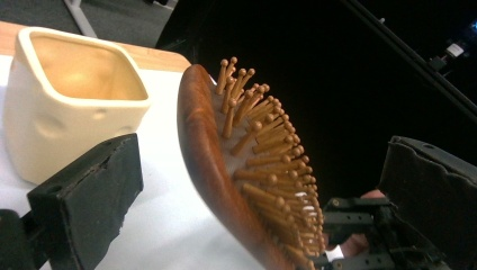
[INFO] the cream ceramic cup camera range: 23 centimeters
